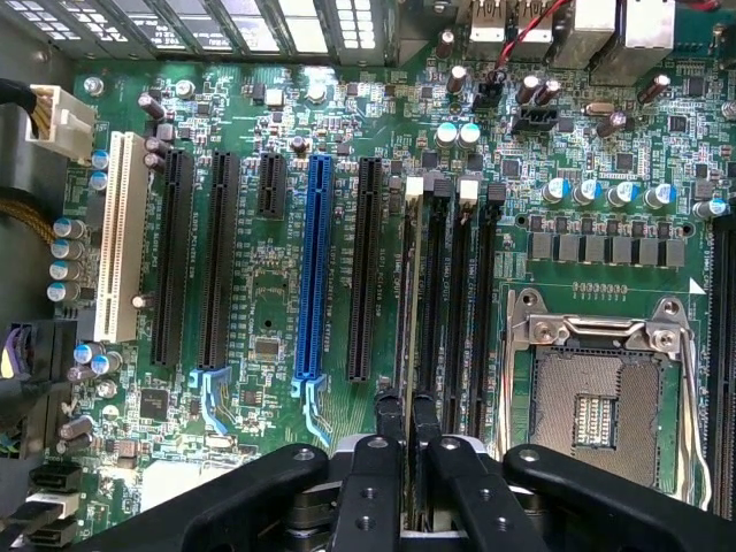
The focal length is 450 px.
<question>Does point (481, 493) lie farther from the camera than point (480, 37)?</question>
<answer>No</answer>
